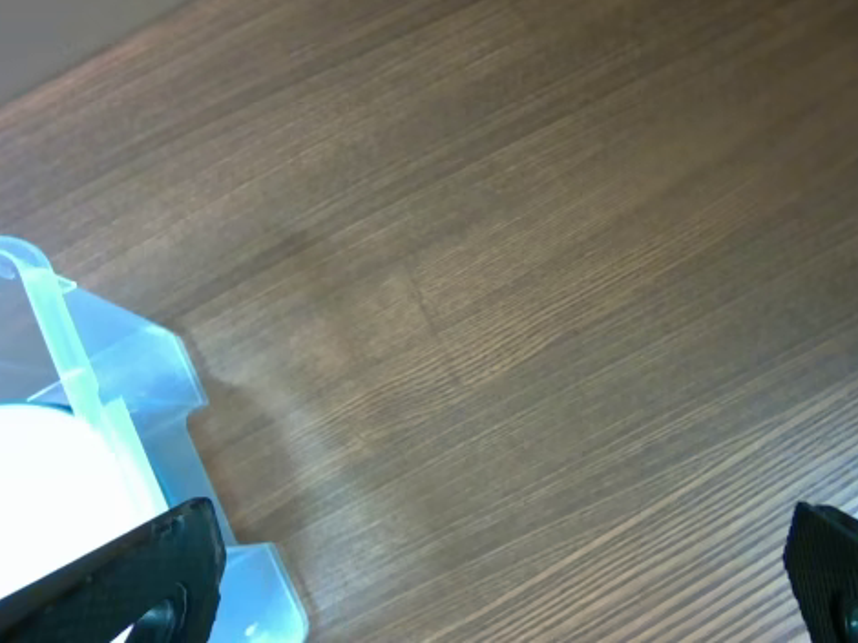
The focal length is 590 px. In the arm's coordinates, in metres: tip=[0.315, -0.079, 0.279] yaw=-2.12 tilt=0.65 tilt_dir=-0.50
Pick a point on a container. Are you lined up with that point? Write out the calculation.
Container: at (6, 333)
Going straight down, the gripper lands at: (536, 466)
Error right in the picture ≈ -0.303 m
Error up in the picture ≈ 0.072 m
Picture right, in the arm's axes = (cos(yaw), sin(yaw)) = (cos(-2.12), sin(-2.12)) = (-0.522, -0.853)
Picture up, in the arm's axes = (-sin(yaw), cos(yaw)) = (0.853, -0.522)
Move = error right × picture right + error up × picture up = -0.303 × (-0.522, -0.853) + 0.072 × (0.853, -0.522) = (0.220, 0.221) m
Target = tip + move = (0.315, -0.079) + (0.220, 0.221) = (0.535, 0.142) m
Length of the move = √(0.220² + 0.221²) = 0.312 m
Lined up (within 0.02 m)? 0.312 ≥ 0.02, so no
